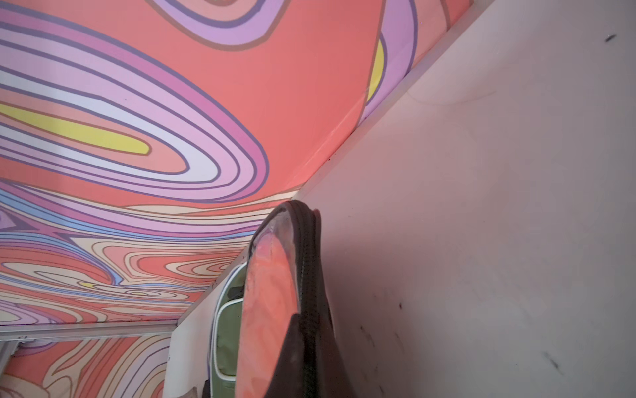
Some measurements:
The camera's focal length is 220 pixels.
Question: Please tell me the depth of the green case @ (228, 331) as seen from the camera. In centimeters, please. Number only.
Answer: 27.9

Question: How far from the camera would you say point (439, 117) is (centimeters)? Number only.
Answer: 16.5

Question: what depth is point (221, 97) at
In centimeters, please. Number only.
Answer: 22.0

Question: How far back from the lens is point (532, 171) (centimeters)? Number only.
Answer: 11.6

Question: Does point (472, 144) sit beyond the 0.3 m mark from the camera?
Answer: no

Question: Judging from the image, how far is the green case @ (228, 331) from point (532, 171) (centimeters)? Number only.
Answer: 31.9

